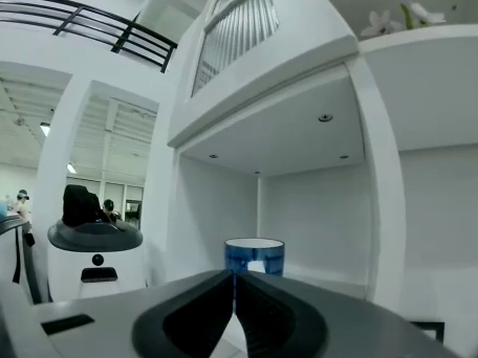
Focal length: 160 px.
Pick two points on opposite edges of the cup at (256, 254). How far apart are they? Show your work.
Real size ≈ 6.6 cm
Edge pixels: (224, 251), (283, 258)
Size in the image = √((283 - 224)² + (258 - 251)²) = 59 px
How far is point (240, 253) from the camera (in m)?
0.164
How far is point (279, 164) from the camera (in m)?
0.305
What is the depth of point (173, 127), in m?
0.261
